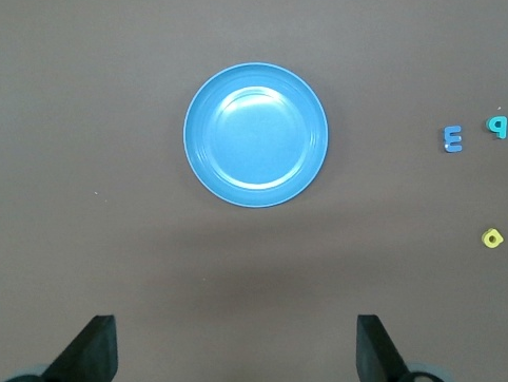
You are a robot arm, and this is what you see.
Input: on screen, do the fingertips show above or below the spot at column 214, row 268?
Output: below
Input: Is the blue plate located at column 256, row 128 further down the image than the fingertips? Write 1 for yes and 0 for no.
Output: 0
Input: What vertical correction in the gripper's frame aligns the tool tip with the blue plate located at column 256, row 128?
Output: up: 0.085 m
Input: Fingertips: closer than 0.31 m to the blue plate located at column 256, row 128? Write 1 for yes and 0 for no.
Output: 0
